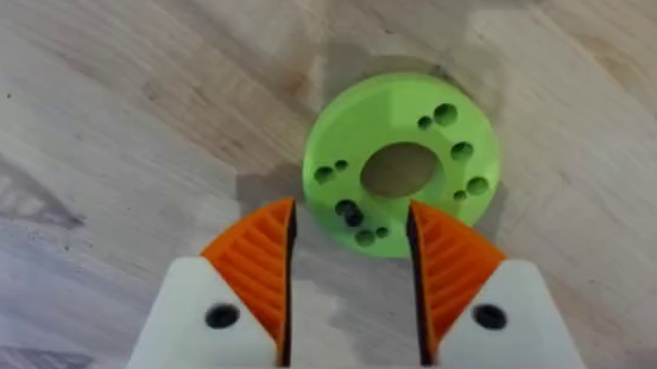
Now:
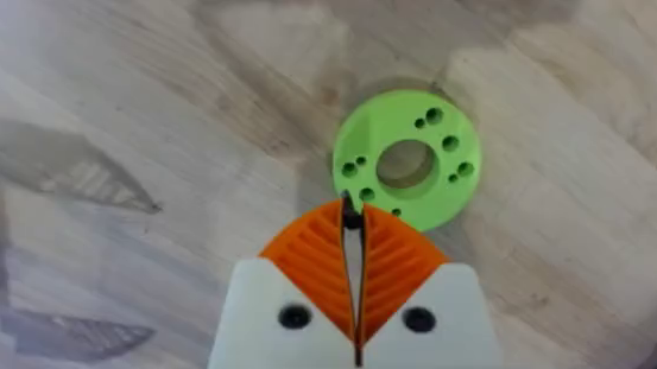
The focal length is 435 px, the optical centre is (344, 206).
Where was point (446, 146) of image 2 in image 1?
[455, 154]
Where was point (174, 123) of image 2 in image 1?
[87, 116]
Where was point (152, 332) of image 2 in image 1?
[89, 360]
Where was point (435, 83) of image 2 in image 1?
[439, 67]
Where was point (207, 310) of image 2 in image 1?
hidden
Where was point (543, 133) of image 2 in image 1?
[577, 133]
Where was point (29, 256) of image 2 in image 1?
out of view
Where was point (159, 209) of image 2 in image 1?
[81, 222]
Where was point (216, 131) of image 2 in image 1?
[146, 126]
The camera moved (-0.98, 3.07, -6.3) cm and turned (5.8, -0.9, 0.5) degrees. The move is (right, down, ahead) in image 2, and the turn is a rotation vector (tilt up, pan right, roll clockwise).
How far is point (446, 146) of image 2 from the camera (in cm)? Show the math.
Same point in image 1: (455, 154)
Lens distortion: small
Corrected for the turn = (455, 154) rotated by (-5.8, 0.9, -0.5) degrees = (461, 197)
Disparity in y = 197 - 146 = 51 px
Pixels from centre = 197 - 206 = -9 px
Depth = (focal length * move down - pixels from centre * move ahead) / disparity = (435 * 3.07 - (-9) * (-6.3)) / 51 = (1335.45 - 56.7) / 51 = 1278.75 / 51 = 25.1 cm
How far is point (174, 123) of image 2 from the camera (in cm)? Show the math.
Same point in image 1: (87, 116)
Lens distortion: small
Corrected for the turn = (87, 116) rotated by (-5.8, 0.9, -0.5) degrees = (99, 164)
Disparity in x = 99 - 174 = -75 px
Pixels from centre = 99 - 344 = -245 px
Depth = (focal length * move right - pixels from centre * move ahead) / disparity = (435 * (-0.98) - (-245) * (-6.3)) / (-75) = (-426.3 - 1543.5) / (-75) = -1969.8 / (-75) = 26.3 cm
